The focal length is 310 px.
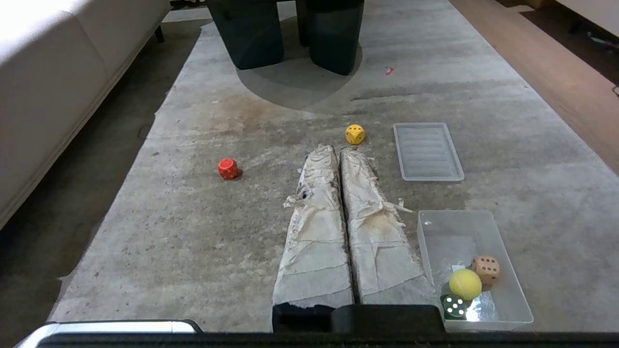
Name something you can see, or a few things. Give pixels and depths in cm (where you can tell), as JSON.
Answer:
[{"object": "clear box", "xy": [434, 232]}, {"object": "tan die", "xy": [485, 269], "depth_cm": 70.3}, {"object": "dark green die", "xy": [454, 306], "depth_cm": 65.5}, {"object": "tennis ball", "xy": [465, 284], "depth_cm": 68.2}]

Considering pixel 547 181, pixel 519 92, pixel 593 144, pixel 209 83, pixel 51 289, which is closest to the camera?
pixel 51 289

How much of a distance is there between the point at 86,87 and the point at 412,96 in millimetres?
1201

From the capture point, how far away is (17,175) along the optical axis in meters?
0.821

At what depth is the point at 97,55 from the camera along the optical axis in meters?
1.130

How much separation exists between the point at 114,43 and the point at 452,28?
1613mm

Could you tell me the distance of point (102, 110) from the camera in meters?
1.359

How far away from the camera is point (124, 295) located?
78.7 cm

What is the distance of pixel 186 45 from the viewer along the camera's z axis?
175.1cm

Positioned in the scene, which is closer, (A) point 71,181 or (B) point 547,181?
(B) point 547,181

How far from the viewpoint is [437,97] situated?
1243 millimetres

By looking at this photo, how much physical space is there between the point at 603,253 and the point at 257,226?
2.902 ft

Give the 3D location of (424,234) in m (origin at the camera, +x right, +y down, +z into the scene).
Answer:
(0.306, 0.151, 0.838)

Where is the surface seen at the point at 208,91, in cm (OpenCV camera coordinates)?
(-45.6, -38.7, 140.3)

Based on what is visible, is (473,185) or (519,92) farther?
(519,92)

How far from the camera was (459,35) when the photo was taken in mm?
1597

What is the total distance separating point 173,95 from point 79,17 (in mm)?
429

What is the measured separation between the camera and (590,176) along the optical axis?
3.051 feet
